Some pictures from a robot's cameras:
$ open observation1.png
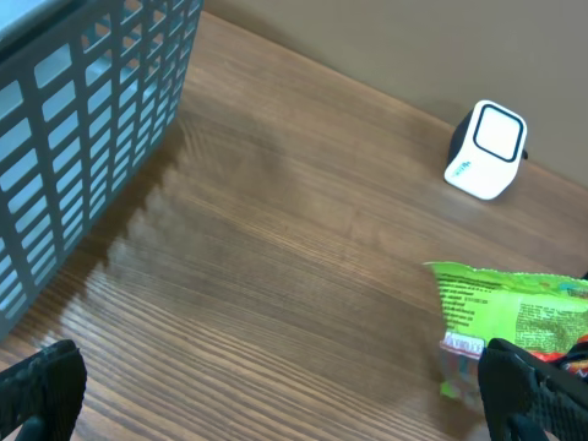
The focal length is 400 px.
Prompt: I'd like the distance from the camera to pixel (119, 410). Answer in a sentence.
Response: The range from the camera to pixel (119, 410) is 0.323 meters.

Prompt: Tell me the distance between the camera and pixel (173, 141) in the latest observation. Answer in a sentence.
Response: From the look of it, pixel (173, 141) in the latest observation is 0.497 meters from the camera.

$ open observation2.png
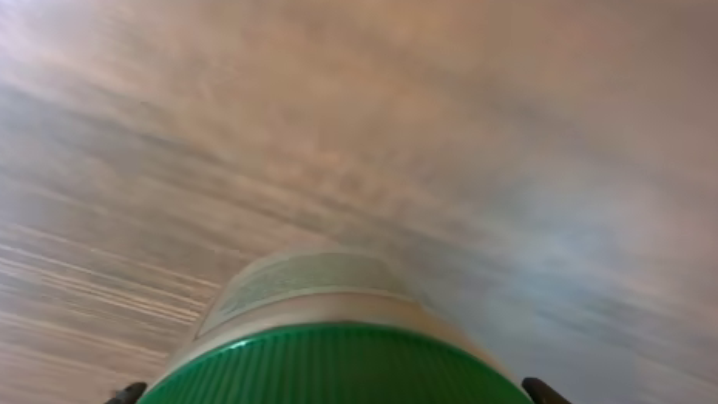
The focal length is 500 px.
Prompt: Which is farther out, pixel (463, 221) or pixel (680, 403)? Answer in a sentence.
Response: When pixel (463, 221) and pixel (680, 403) are compared by camera distance, the farther is pixel (680, 403).

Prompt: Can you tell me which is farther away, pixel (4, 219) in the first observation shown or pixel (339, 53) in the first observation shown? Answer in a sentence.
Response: Of pixel (4, 219) in the first observation shown and pixel (339, 53) in the first observation shown, the one with the larger depth is pixel (339, 53) in the first observation shown.

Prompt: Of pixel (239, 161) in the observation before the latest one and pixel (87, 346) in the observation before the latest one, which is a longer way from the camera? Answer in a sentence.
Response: Between pixel (239, 161) in the observation before the latest one and pixel (87, 346) in the observation before the latest one, the one lying at greater depth is pixel (239, 161) in the observation before the latest one.

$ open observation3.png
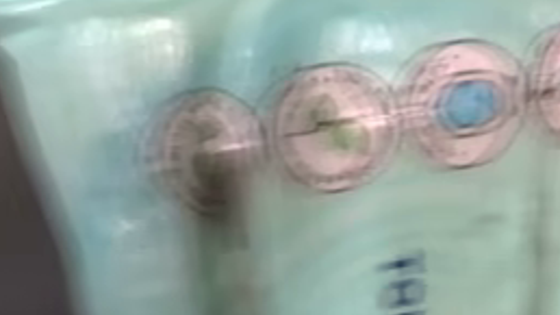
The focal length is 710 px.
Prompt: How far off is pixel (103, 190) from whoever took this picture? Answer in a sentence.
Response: Pixel (103, 190) is at a depth of 0.081 meters.

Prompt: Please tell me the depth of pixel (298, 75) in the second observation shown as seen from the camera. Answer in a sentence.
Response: Seen from the camera, pixel (298, 75) in the second observation shown lies at a depth of 0.172 meters.

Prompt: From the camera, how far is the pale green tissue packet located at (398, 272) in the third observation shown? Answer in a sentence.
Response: The estimated depth of the pale green tissue packet located at (398, 272) in the third observation shown from the camera is 0.084 meters.

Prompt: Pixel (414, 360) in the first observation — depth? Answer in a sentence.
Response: Along the camera's viewing axis, pixel (414, 360) in the first observation is 0.431 meters out.

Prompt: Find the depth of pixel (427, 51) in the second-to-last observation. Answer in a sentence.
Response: The range from the camera to pixel (427, 51) in the second-to-last observation is 0.178 meters.

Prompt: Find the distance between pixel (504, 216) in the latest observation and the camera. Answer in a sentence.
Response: The z-distance from the camera to pixel (504, 216) in the latest observation is 0.091 meters.

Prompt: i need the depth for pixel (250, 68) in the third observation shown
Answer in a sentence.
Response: In camera coordinates, pixel (250, 68) in the third observation shown has a depth of 0.080 meters.

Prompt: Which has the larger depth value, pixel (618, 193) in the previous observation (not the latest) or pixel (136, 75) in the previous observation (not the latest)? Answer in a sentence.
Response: When pixel (618, 193) in the previous observation (not the latest) and pixel (136, 75) in the previous observation (not the latest) are compared by camera distance, the farther is pixel (618, 193) in the previous observation (not the latest).

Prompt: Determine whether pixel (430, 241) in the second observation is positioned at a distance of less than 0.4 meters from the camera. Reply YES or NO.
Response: YES

